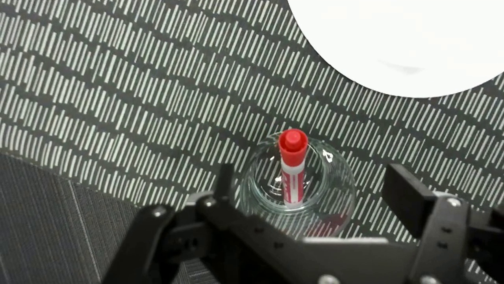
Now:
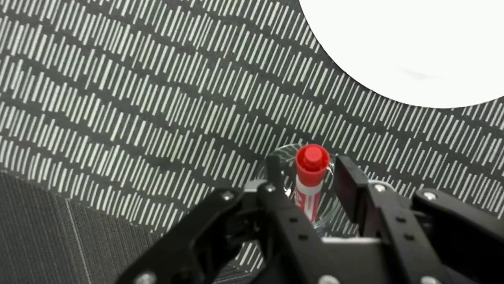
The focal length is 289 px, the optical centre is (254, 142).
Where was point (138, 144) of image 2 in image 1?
[141, 132]
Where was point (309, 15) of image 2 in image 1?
[296, 13]
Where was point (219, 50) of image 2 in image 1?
[214, 46]
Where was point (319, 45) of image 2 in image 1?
[306, 40]
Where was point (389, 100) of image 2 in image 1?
[371, 90]
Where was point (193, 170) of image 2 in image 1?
[191, 156]
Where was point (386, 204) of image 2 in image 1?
on the gripper
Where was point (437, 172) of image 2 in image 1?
[415, 156]
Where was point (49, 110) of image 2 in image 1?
[59, 102]
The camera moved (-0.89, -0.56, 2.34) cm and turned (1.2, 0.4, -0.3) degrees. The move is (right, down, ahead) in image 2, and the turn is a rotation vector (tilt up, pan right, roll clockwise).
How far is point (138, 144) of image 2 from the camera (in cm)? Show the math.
Same point in image 1: (141, 132)
Lens distortion: small
With the camera's turn undone = (141, 132) rotated by (-1.2, -0.4, 0.3) degrees = (139, 137)
Parallax in y = 137 − 144 = -7 px, too small to triangulate
Depth by eye ≈ 26.0 cm
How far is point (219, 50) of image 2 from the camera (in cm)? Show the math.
Same point in image 1: (214, 46)
Lens distortion: small
With the camera's turn undone = (214, 46) rotated by (-1.2, -0.4, 0.3) degrees = (213, 52)
Parallax in x = 213 − 219 = -6 px, too small to triangulate
Depth by eye ≈ 25.3 cm
